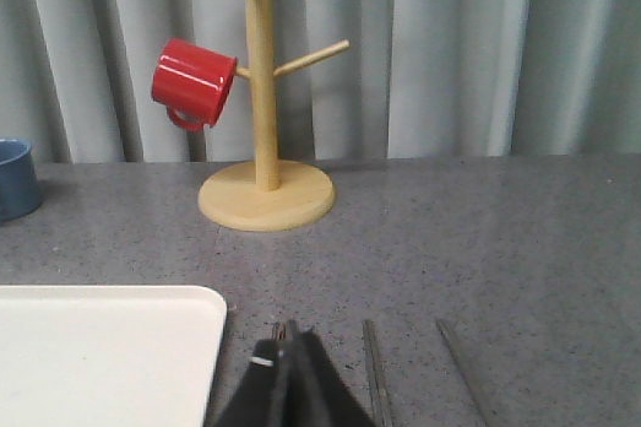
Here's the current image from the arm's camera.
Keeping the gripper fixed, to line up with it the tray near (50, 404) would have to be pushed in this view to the right.
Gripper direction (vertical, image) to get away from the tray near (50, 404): up.
